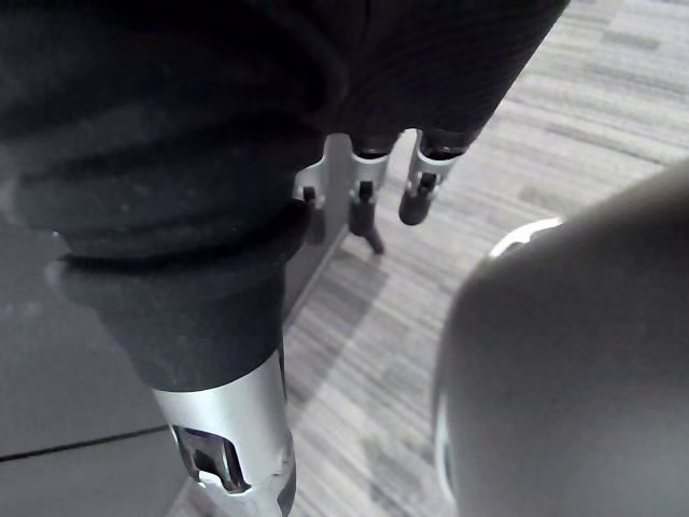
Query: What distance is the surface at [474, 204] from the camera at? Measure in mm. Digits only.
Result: 646
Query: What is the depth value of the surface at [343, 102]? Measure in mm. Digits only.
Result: 69
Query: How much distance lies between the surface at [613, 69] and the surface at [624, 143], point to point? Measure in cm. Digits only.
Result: 17.3
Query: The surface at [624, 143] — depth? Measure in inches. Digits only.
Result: 22.8
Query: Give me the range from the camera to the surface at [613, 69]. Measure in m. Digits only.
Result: 0.625
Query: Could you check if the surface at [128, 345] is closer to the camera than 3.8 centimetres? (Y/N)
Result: N
